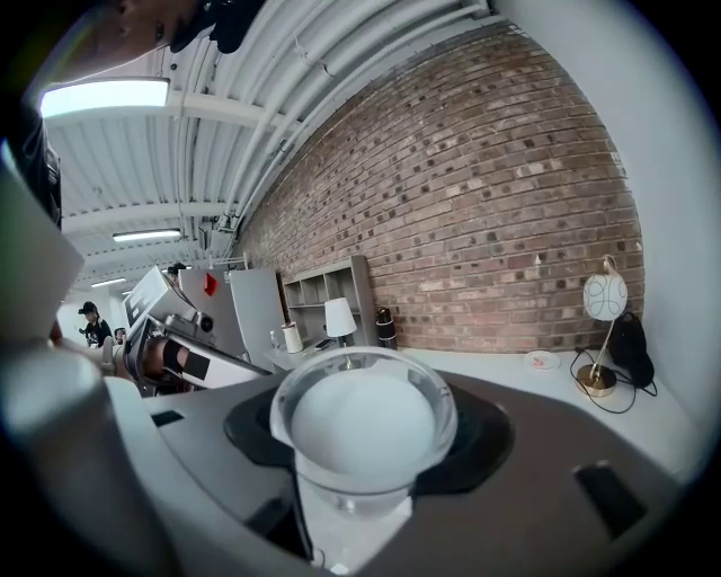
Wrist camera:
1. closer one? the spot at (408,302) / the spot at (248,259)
the spot at (408,302)
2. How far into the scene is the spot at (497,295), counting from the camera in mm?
617mm
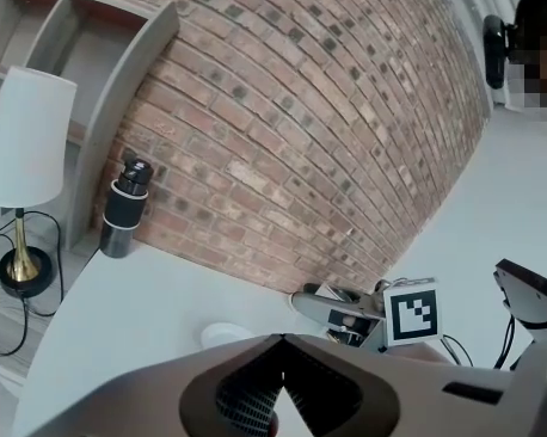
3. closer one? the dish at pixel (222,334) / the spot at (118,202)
the spot at (118,202)
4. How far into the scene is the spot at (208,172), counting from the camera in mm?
497mm
